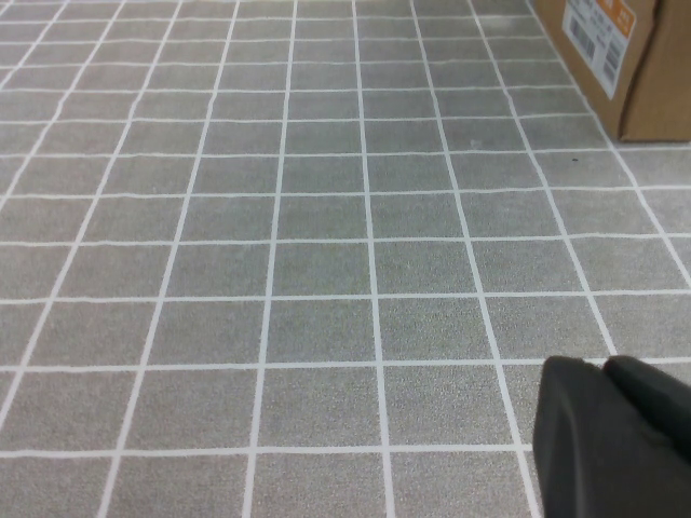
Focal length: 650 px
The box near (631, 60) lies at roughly 36.5 centimetres from the camera.
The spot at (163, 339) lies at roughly 28.3 centimetres from the camera.
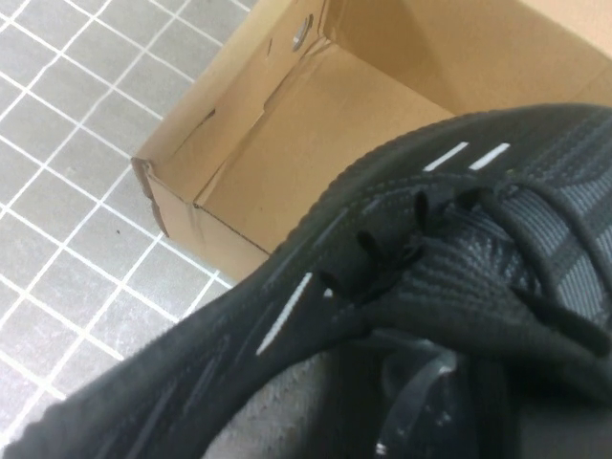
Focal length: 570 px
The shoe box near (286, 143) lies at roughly 43.7 centimetres from the camera.
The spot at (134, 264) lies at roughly 40.2 centimetres from the camera.
